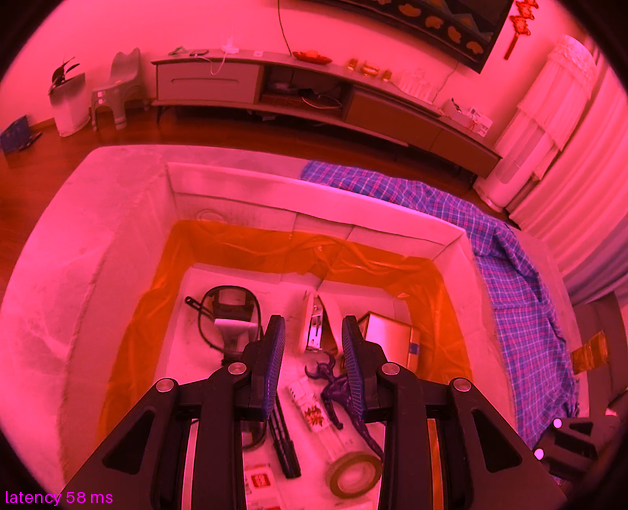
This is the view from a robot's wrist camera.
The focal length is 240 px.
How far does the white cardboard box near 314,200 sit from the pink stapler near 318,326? 10.5 cm
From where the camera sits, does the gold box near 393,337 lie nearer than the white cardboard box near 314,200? no
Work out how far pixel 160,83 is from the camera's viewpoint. 87.1 cm
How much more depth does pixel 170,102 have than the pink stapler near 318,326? 78.5 cm
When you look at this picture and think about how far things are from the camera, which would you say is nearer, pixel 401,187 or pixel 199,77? pixel 401,187
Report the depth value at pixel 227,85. 95.9 cm
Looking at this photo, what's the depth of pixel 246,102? 106.7 cm
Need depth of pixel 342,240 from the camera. 16.9 cm
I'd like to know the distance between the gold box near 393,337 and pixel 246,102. 133.1 cm
